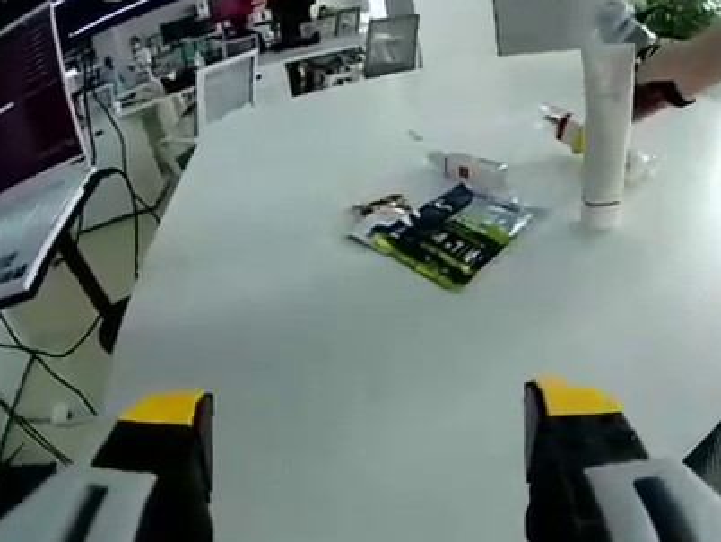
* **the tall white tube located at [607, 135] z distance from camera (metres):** 0.27
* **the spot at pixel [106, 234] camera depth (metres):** 2.32
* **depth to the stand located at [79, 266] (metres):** 0.55
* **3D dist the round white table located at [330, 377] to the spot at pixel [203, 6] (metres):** 5.57
